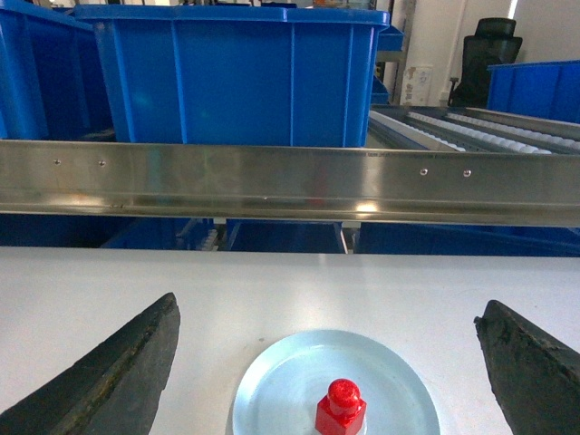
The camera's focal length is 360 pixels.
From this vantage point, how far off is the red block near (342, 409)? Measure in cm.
That's 29 cm.

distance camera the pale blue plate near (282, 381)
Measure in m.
Estimated at 0.37 m.

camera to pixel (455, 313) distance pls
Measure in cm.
Depth: 46 cm.

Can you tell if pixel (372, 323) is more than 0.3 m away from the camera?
Yes

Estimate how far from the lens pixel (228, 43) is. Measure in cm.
I'd say 41 cm.

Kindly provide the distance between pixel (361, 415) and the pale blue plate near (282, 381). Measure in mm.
Estimated: 92 mm.

